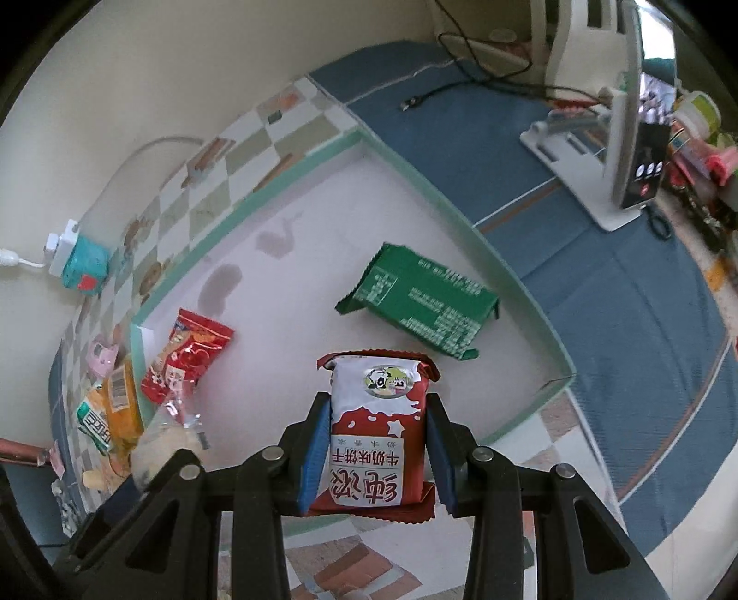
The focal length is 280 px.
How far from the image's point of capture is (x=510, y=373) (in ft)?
0.476

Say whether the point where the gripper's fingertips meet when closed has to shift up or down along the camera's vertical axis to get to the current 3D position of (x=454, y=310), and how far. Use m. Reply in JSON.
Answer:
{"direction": "up", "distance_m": 0.044}

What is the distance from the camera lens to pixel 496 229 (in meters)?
0.171

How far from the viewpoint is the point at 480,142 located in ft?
0.626

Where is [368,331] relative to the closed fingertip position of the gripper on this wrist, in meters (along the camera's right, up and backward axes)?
(-0.004, 0.033, -0.045)

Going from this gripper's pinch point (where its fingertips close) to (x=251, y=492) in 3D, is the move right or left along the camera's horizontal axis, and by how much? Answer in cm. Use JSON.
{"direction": "left", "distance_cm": 3.2}

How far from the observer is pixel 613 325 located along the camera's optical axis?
0.441ft

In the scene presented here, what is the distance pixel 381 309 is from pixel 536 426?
4.39 inches

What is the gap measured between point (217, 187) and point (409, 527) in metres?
0.373

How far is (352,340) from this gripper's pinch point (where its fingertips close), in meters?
0.055

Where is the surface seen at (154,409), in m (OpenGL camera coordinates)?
(-0.203, -0.078, -0.197)

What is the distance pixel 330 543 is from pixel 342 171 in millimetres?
284

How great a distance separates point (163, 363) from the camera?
0.165 m

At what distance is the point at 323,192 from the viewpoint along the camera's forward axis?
0.703 feet

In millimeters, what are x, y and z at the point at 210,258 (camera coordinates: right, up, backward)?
(-148, 60, -221)

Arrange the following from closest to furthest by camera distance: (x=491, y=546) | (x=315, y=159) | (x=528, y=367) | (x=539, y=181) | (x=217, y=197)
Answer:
(x=491, y=546) < (x=528, y=367) < (x=539, y=181) < (x=315, y=159) < (x=217, y=197)

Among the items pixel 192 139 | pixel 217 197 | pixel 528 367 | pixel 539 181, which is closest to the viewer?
pixel 528 367

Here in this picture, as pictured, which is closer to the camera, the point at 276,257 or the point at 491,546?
the point at 491,546

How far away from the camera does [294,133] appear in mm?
254

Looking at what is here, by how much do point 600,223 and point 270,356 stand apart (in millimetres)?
258

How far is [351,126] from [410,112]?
0.060m

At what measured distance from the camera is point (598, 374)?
0.131 m

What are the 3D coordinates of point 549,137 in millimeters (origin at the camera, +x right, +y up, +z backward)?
(151, 162, -169)

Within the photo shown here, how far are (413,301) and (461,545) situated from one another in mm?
148

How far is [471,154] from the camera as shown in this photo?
190 mm

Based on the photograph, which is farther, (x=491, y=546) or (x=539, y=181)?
(x=539, y=181)

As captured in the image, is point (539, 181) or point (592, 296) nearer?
point (592, 296)
